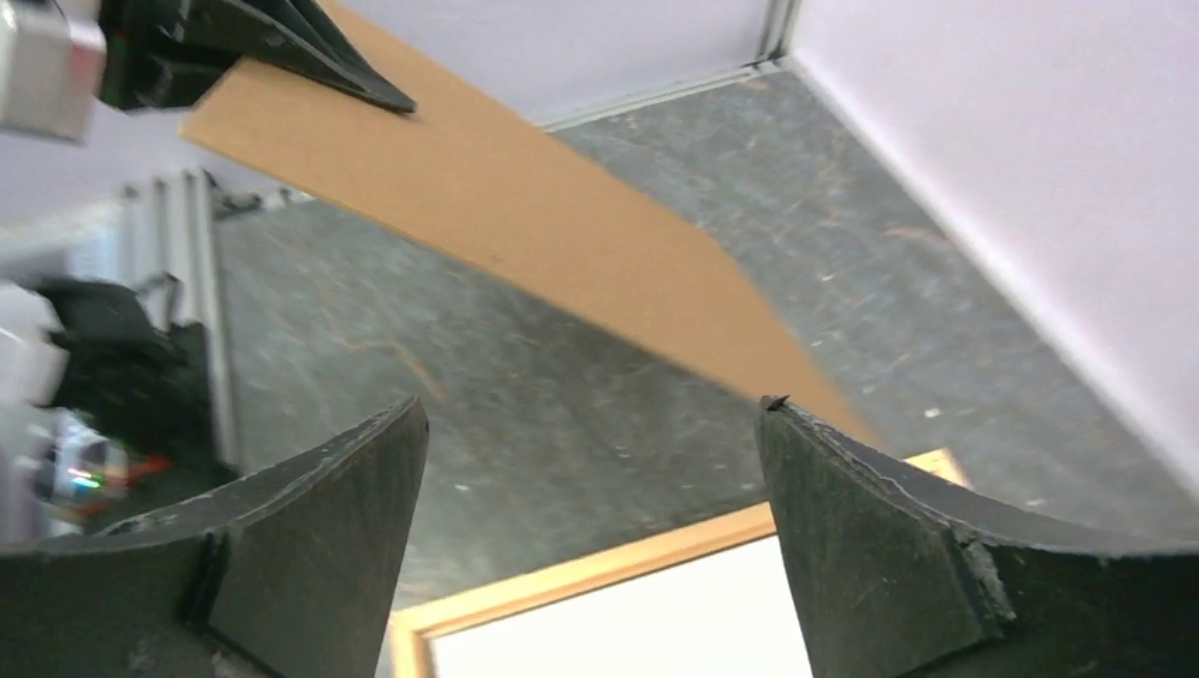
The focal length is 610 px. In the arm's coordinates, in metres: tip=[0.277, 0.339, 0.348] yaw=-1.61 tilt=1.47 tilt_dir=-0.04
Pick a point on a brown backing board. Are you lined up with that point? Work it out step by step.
Brown backing board: at (451, 173)
Going straight down, the gripper lands at: (581, 625)
Gap right in the picture ≈ -0.066 m
Gap up in the picture ≈ 0.162 m
Picture right, in the arm's axes = (cos(yaw), sin(yaw)) = (cos(-1.61), sin(-1.61)) = (-0.039, -0.999)
Picture up, in the arm's axes = (-sin(yaw), cos(yaw)) = (0.999, -0.039)
Move = gap right × picture right + gap up × picture up = -0.066 × (-0.039, -0.999) + 0.162 × (0.999, -0.039) = (0.164, 0.060) m
Goal = tip + move = (0.277, 0.339) + (0.164, 0.060) = (0.441, 0.399) m
Distance to move = √(0.164² + 0.060²) = 0.175 m
Lined up (within 0.02 m)? 0.175 ≥ 0.02, so no
